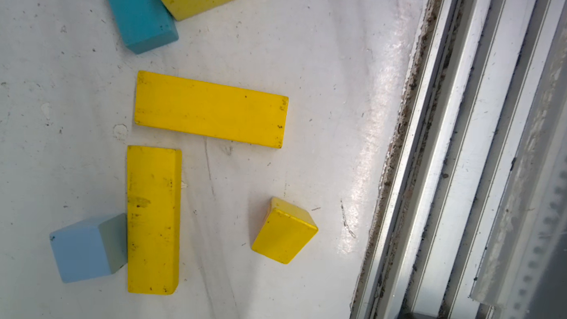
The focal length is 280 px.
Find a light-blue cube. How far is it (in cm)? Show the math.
Location: (88, 249)
Endpoints: (86, 220), (98, 277)
Apparent span = √((98 - 86)² + (277 - 220)²) = 58 px
Physical span ≈ 3.2 cm
Depth = focal length × physical span / apparent span = 280 × 3.2 / 58 = 15.4 cm
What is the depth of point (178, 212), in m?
0.18
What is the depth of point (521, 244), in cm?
19.7
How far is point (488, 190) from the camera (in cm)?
19.6
